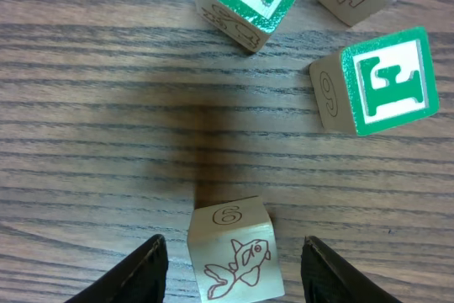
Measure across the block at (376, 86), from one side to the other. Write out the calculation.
Actual span ≈ 2.9 cm
Opposite edges: (364, 42), (388, 128)
Span in pixels = √((388 − 364)² + (128 − 42)²) = 89 px
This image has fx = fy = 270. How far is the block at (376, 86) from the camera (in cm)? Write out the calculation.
Distance = focal length × actual span / span in pixels = 270 × 2.9 / 89 = 8.8 cm
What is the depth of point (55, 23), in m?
0.11
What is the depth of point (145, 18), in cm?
10.9
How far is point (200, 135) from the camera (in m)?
0.12
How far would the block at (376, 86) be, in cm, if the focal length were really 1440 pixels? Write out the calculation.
Distance = focal length × actual span / span in pixels = 1440 × 2.9 / 89 = 46.9 cm
